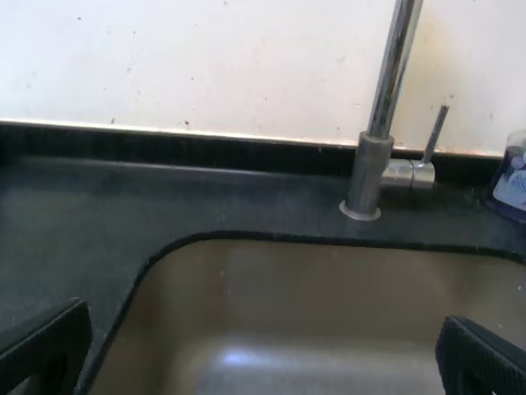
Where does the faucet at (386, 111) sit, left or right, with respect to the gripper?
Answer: Right.
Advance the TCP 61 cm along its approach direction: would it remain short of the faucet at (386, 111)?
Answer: No.
